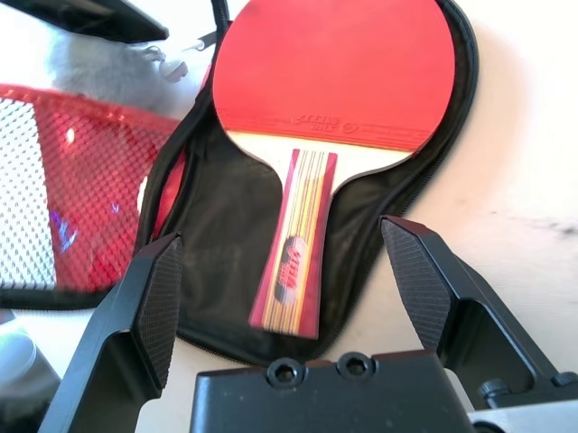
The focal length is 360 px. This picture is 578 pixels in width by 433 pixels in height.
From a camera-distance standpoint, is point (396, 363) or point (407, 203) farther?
point (407, 203)

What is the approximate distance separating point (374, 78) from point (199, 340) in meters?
0.183

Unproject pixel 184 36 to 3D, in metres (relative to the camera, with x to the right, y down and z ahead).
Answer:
(-0.079, -0.144, 0.281)

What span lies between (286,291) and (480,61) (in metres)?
0.178

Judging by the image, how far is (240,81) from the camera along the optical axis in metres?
0.232

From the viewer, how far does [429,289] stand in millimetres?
91

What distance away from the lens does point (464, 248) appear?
184mm

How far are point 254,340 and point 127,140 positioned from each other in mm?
155

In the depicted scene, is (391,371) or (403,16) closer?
(391,371)

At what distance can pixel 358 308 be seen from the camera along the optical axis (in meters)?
0.188

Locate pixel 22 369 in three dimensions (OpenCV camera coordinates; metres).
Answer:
(-0.163, 0.095, 0.220)

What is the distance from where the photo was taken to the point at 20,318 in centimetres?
23.3

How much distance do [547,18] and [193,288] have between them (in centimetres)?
26.3

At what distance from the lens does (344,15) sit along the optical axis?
231 mm

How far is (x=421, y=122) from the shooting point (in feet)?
0.632

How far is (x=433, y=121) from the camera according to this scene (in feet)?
0.625

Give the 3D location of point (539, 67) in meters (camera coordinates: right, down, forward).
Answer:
(0.147, -0.086, 0.202)

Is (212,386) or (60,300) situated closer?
(212,386)

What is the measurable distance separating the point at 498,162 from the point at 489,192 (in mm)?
18

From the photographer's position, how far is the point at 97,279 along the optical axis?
221 mm

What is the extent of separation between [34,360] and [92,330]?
19.6cm
